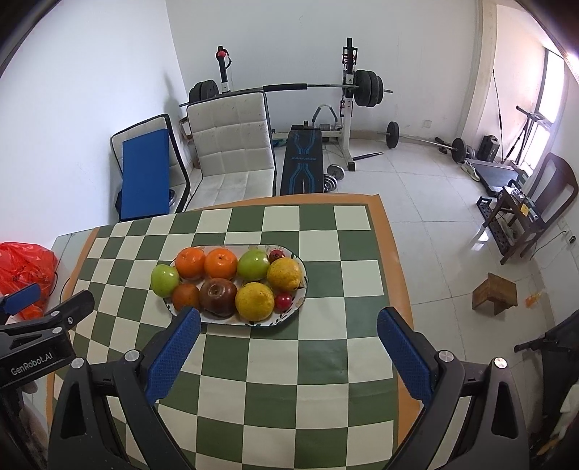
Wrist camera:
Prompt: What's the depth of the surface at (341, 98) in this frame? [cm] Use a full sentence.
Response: The surface at (341, 98) appears at a camera distance of 169.1 cm.

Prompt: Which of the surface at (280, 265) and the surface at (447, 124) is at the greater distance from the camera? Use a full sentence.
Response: Measured from the camera, the farther of the surface at (280, 265) and the surface at (447, 124) is the surface at (447, 124).

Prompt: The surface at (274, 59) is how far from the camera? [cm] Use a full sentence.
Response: From where the picture was taken, the surface at (274, 59) is about 140.8 cm away.

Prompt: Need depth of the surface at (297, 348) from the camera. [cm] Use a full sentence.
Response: From the viewpoint of this photo, the surface at (297, 348) is 33.4 cm away.

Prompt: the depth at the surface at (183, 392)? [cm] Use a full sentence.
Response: From where the picture was taken, the surface at (183, 392) is about 29.0 cm away.

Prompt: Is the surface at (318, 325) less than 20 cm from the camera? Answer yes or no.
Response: no

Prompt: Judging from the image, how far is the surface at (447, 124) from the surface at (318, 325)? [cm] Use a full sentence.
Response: The distance separating the surface at (447, 124) and the surface at (318, 325) is roughly 272.9 cm.

